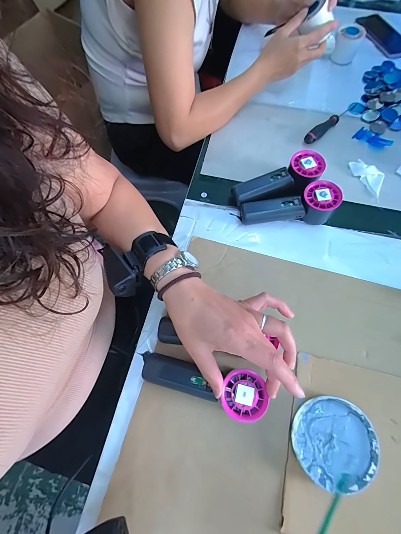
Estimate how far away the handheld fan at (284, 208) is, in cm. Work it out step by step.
Edge pixels: (242, 222), (342, 192)
True size across the view: about 17.5 cm
Size in the image = sqrt((342 - 242)^2 + (222 - 192)^2) = 104 px
Focal length: about 260 px
Distance = focal length * true size / size in the image = 260 * 17.5 / 104 = 43.8 cm
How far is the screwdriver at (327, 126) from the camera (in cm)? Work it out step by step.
Edge pixels: (304, 143), (353, 102)
True size across the view: about 12.9 cm
Size in the image = sqrt((353 - 304)^2 + (143 - 102)^2) = 64 px
Distance = focal length * true size / size in the image = 260 * 12.9 / 64 = 52.4 cm
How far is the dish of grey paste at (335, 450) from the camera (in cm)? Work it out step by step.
Edge pixels: (334, 396), (334, 493)
True size across the view: about 12.2 cm
Size in the image = 493 - 396 = 97 px
Distance = focal length * true size / size in the image = 260 * 12.2 / 97 = 32.7 cm
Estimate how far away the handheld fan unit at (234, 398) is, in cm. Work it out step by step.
Edge pixels: (143, 354), (267, 408)
True size across the view: about 17.4 cm
Size in the image = sqrt((267 - 143)^2 + (408 - 354)^2) = 135 px
Distance = focal length * true size / size in the image = 260 * 17.4 / 135 = 33.5 cm
